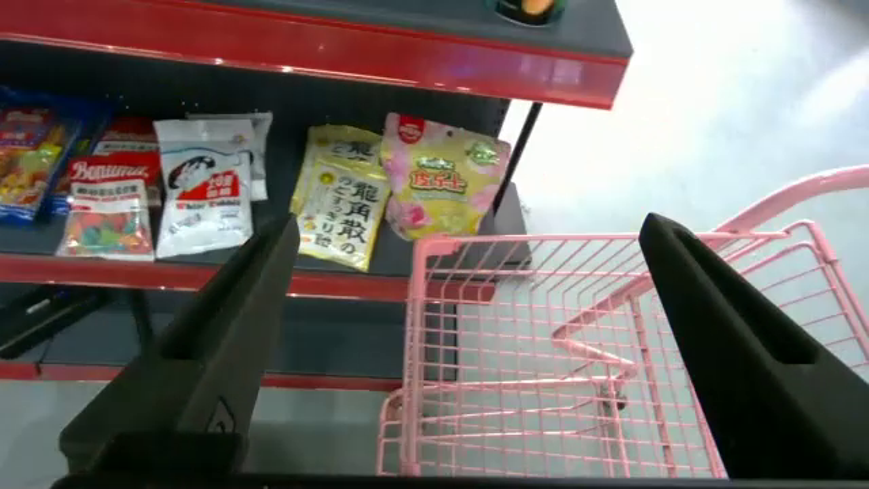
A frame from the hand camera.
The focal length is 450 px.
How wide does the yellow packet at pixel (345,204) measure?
12 cm
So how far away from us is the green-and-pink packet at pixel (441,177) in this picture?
62 cm
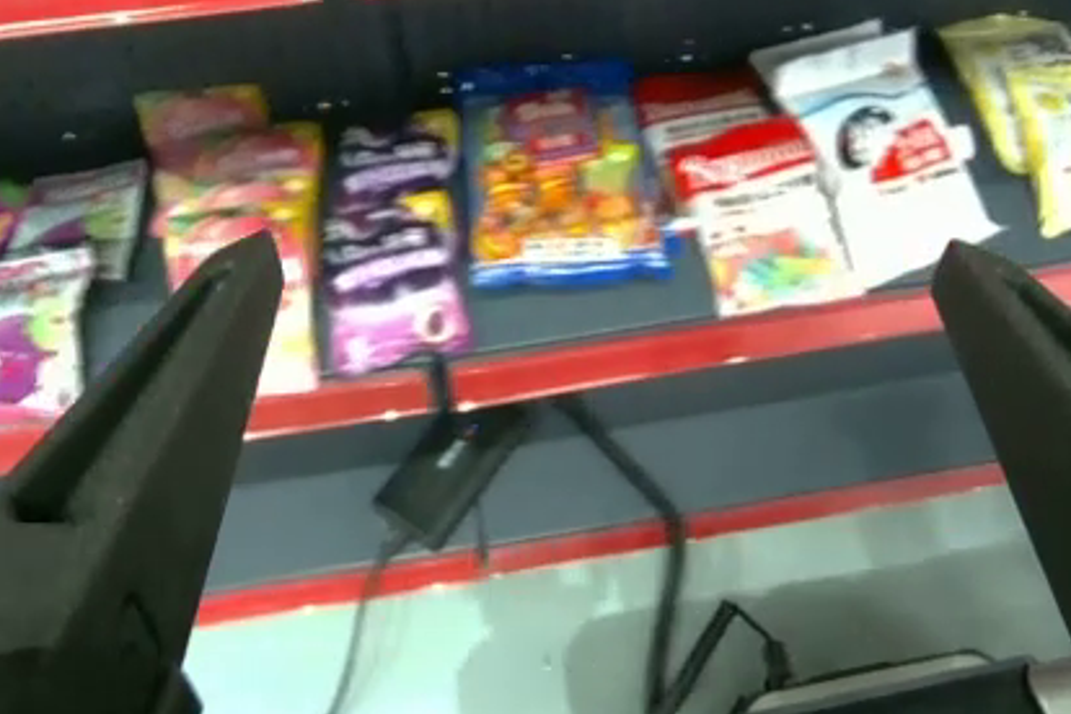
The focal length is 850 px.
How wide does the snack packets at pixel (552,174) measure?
16 cm
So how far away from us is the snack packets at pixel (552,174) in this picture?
74 cm
